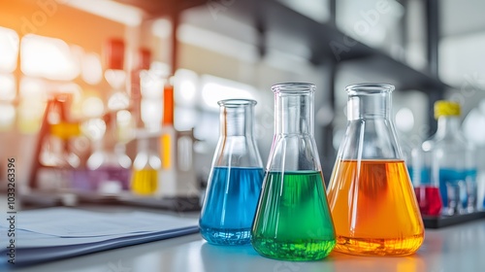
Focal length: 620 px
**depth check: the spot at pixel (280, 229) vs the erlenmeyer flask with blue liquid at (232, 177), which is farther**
The erlenmeyer flask with blue liquid at (232, 177)

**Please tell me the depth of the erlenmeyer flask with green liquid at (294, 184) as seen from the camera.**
About 51.0cm

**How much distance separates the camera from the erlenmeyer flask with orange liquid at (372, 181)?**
About 52.2cm

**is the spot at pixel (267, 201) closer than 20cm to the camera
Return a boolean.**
False

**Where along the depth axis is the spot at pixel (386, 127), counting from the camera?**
About 54.1cm

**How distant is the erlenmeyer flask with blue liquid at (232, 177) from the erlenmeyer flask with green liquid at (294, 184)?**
About 8.0cm

